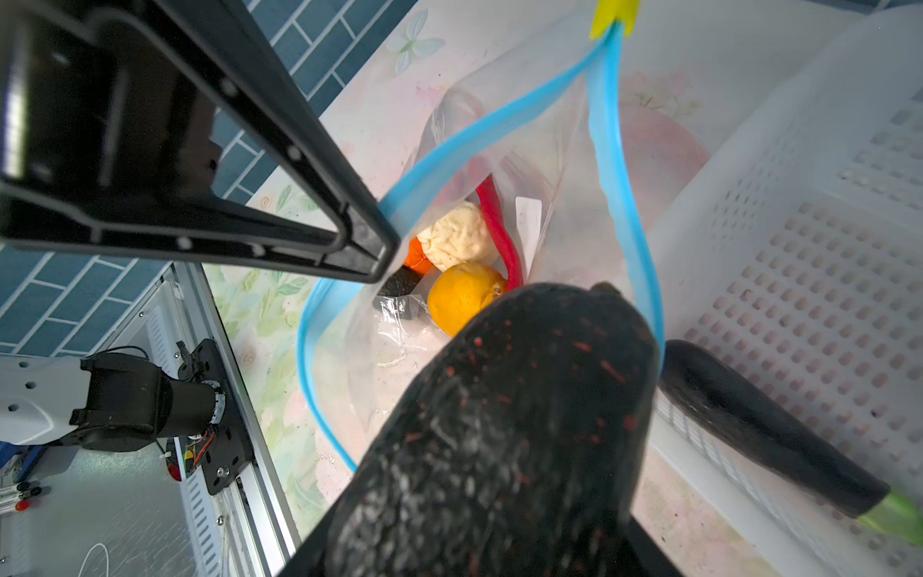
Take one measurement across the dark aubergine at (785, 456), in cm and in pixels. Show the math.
Real size ≈ 3.4 cm
Edge pixels: (774, 472), (806, 427)
Size in pixels = √((806 - 774)² + (472 - 427)²) = 55 px
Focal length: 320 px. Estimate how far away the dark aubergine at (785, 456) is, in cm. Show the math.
Depth = focal length · real size / size in pixels = 320 · 3.4 / 55 = 19.8 cm
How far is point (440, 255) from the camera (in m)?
0.298
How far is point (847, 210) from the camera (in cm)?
24.5
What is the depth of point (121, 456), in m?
0.491
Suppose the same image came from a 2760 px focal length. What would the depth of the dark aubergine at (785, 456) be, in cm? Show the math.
Depth = focal length · real size / size in pixels = 2760 · 3.4 / 55 = 170.6 cm
